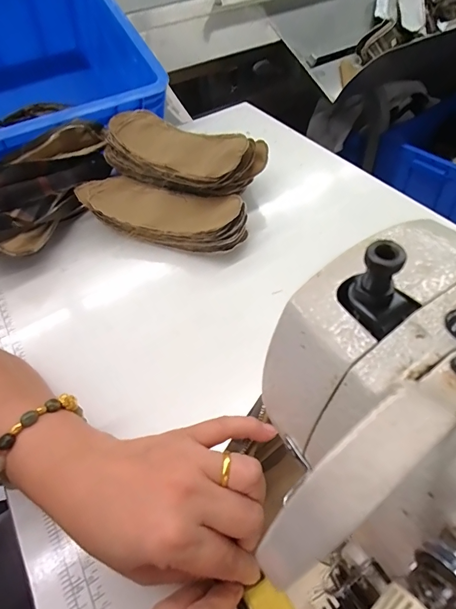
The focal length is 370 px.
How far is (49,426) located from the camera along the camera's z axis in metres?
0.254

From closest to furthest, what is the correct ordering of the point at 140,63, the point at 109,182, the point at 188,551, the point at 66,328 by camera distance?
1. the point at 188,551
2. the point at 66,328
3. the point at 109,182
4. the point at 140,63

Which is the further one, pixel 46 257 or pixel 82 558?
pixel 46 257

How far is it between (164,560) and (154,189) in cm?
40.8

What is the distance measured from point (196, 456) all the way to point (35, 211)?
0.358 meters

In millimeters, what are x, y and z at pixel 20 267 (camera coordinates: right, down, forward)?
(-246, -44, 442)

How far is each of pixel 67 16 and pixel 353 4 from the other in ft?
2.620

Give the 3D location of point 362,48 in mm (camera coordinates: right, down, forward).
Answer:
(342, -649, 944)

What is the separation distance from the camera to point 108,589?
24.7 centimetres

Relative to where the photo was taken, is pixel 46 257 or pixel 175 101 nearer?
pixel 46 257

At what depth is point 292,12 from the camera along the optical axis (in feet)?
3.241

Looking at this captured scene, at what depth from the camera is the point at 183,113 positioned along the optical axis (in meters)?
0.827

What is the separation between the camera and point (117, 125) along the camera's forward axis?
0.501 meters

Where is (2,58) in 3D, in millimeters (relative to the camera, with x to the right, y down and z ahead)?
(-463, -504, 765)

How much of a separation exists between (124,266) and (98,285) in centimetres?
3.8

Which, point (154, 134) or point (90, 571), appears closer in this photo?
point (90, 571)

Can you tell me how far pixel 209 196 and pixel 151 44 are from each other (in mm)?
664

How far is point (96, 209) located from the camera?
1.458 feet

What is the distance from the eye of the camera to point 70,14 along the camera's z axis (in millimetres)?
735

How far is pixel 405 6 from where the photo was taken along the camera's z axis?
3.159 ft

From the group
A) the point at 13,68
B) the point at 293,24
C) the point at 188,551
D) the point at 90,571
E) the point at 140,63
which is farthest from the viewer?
the point at 293,24

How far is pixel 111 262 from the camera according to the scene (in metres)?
0.442

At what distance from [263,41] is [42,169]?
0.768 meters
